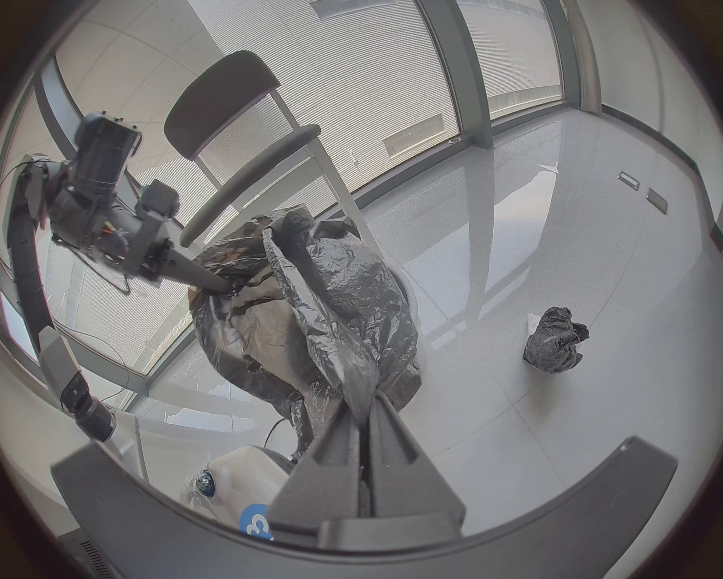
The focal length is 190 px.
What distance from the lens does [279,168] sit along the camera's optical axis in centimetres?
30.2

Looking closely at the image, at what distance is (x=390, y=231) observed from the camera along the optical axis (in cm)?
71.8

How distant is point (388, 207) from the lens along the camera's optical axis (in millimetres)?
810

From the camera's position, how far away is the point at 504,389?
31.4cm

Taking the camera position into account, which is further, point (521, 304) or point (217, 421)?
point (217, 421)

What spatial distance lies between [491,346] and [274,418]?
616 millimetres

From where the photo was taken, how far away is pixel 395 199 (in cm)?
81.6

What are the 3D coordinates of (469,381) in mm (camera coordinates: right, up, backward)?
(229, -194, -356)

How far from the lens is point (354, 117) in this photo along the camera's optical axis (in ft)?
2.184

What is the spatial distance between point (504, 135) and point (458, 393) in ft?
4.456

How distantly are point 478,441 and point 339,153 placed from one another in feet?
3.480

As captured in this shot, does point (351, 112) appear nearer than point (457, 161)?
Yes

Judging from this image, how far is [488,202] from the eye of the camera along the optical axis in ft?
1.926

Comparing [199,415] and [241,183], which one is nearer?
[241,183]

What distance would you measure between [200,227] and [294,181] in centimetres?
20.6

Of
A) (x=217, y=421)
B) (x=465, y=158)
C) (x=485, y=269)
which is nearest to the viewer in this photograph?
(x=485, y=269)

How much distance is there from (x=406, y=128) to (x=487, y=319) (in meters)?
0.916

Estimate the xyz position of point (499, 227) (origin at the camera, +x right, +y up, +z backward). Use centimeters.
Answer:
(43.4, 19.5, -51.6)

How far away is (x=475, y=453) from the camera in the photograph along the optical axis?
10.72 inches

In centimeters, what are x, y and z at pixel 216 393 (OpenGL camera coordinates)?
(-60.7, -43.7, -64.3)

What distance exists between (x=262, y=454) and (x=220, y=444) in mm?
548

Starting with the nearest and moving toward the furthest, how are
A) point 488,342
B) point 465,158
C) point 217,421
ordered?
point 488,342 → point 217,421 → point 465,158

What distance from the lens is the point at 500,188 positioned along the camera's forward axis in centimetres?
59.6
